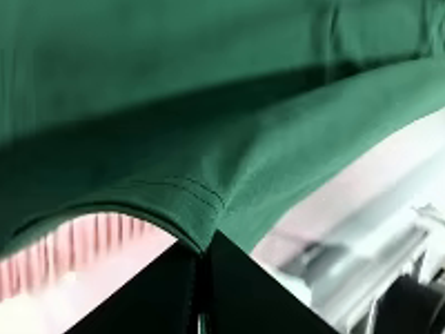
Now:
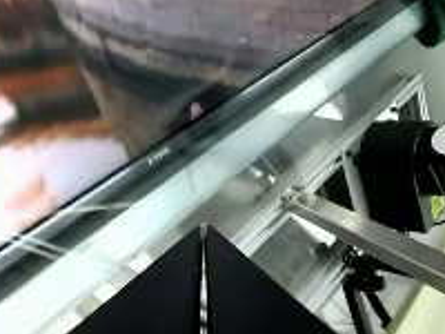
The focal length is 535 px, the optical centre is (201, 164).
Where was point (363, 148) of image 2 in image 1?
[388, 295]
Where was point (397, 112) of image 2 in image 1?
[412, 263]
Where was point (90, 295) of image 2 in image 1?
out of view
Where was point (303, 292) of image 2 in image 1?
out of view
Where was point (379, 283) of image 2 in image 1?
out of view
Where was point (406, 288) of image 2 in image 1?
out of view
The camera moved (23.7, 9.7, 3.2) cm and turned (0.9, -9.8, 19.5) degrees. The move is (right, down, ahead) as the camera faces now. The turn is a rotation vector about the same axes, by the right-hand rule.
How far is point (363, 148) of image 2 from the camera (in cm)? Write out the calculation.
In image 1: (388, 295)
Lens distortion: small
Without the rotation = (388, 295) rotated by (-0.9, 9.8, -19.5) degrees = (536, 223)
Shift in x = 536 - 363 = 173 px
Pixels from centre = 536 - 201 = 335 px
Depth = (focal length · move right - pixels from centre · move ahead) / shift = (535 · 23.7 - 335 · 3.2) / 173 = (12679.5 - 1072) / 173 = 11607.5 / 173 = 67.1 cm
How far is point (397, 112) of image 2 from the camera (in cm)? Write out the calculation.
In image 1: (412, 263)
Lens distortion: small
Without the rotation = (412, 263) rotated by (-0.9, 9.8, -19.5) degrees = (551, 181)
Shift in x = 551 - 397 = 154 px
Pixels from centre = 551 - 201 = 350 px
Depth = (focal length · move right - pixels from centre · move ahead) / shift = (535 · 23.7 - 350 · 3.2) / 154 = (12679.5 - 1120) / 154 = 11559.5 / 154 = 75.1 cm
